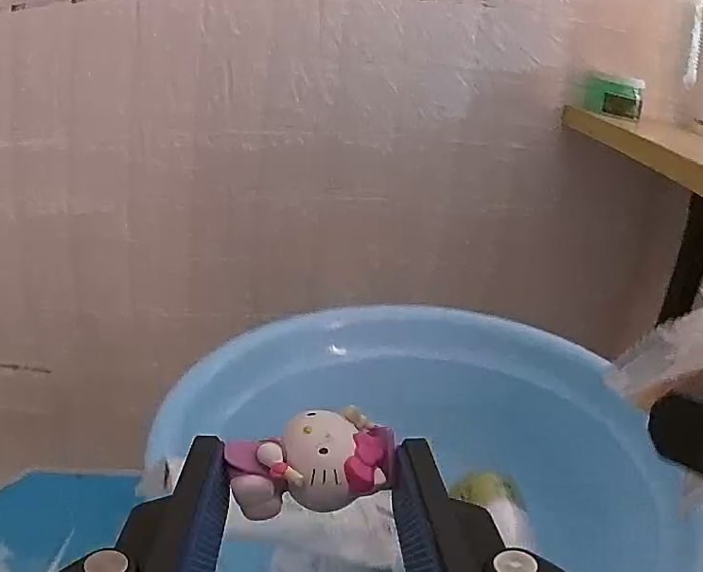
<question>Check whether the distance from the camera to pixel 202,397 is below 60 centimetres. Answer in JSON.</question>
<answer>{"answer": true}</answer>
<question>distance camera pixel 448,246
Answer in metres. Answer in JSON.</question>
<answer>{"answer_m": 0.72}</answer>
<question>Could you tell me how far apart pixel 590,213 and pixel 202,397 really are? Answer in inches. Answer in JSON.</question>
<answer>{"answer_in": 24}</answer>
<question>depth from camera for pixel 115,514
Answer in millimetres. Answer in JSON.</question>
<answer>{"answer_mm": 301}</answer>
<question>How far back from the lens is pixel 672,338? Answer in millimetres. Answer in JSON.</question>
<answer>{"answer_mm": 151}</answer>
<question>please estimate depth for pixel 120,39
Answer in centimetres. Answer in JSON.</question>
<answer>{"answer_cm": 56}</answer>
